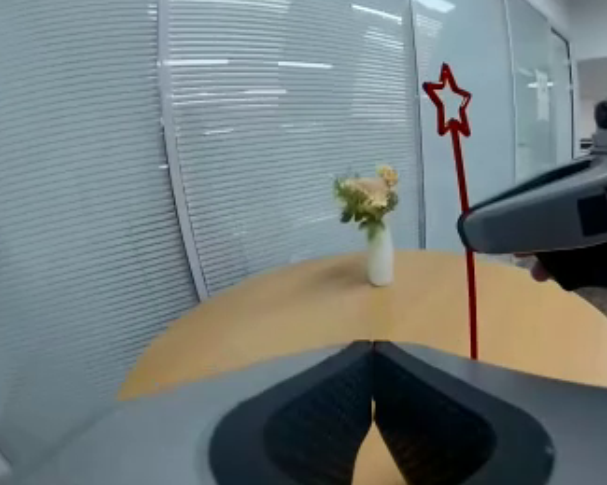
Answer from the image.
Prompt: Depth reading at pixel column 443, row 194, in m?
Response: 1.388

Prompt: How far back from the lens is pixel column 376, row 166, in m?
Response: 1.180

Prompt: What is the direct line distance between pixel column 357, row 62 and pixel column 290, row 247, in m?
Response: 0.815

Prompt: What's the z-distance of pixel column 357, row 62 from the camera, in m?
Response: 1.014

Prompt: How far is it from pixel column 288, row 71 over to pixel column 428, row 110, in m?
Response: 0.743

